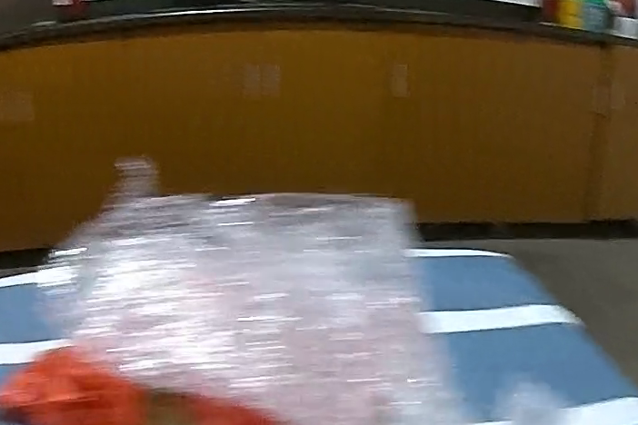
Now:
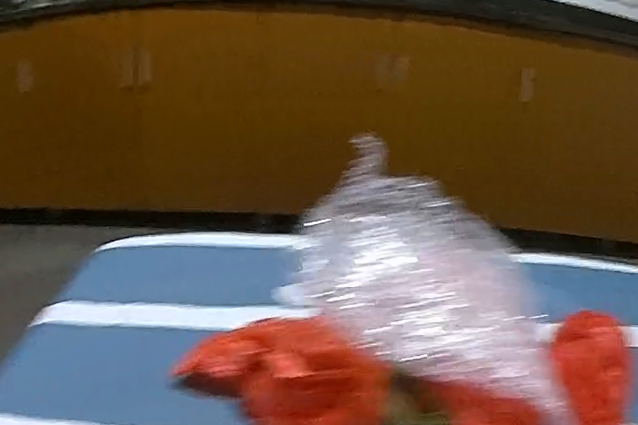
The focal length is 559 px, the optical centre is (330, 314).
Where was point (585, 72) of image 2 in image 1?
[458, 60]
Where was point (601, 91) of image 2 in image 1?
[476, 77]
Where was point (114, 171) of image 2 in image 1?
[5, 211]
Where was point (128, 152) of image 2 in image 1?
[16, 191]
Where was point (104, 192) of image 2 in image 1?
out of view
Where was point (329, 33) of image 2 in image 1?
[197, 51]
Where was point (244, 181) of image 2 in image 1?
hidden
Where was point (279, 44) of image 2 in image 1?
[150, 69]
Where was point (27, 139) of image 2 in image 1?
out of view
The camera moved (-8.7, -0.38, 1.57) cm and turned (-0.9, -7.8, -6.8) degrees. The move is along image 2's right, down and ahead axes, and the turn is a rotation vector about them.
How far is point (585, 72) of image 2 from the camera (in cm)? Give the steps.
Same point in image 1: (458, 60)
Lens distortion: too large to triangulate
Depth: about 145.7 cm
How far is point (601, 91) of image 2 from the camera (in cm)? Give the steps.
Same point in image 1: (476, 77)
Lens distortion: too large to triangulate
Depth: about 148.1 cm
